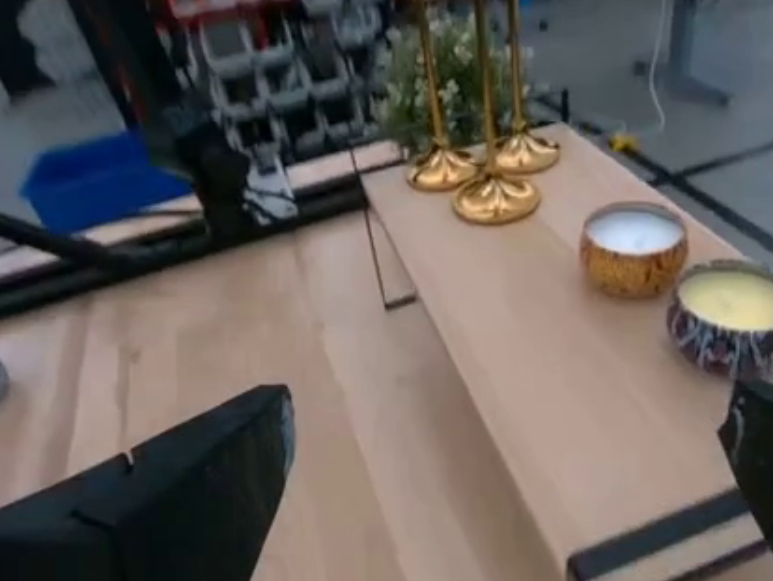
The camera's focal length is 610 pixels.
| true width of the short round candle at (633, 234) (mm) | 58 |
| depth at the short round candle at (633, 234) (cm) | 35.0 |
